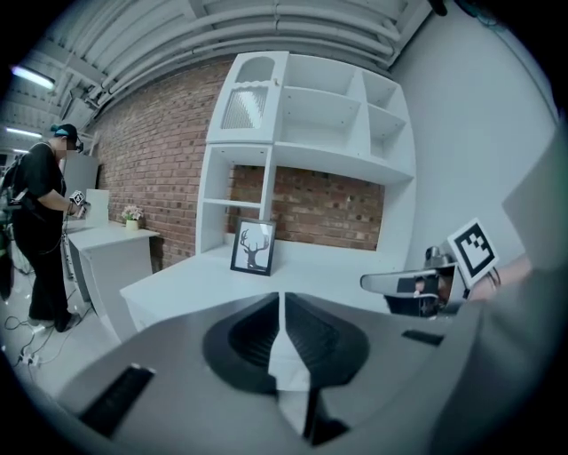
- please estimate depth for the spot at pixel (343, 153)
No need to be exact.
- I'd say 19 inches.
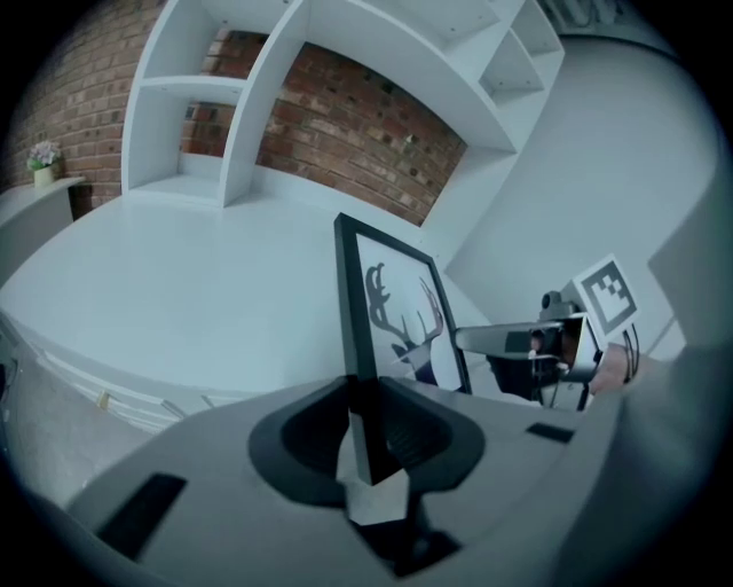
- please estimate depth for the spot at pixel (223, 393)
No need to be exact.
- I'd say 4 inches.
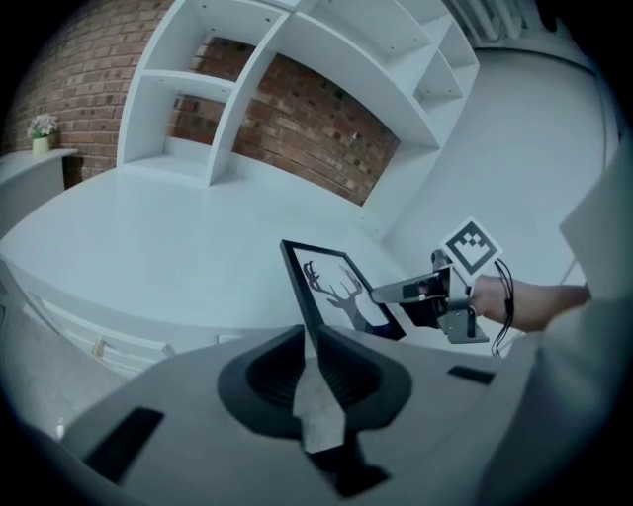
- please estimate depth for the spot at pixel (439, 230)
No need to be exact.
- I'd say 25 inches.
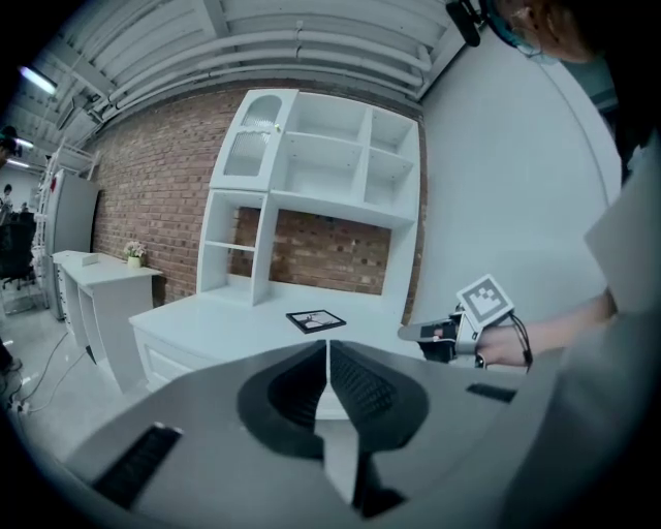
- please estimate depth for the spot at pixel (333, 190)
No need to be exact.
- I'd say 35 inches.
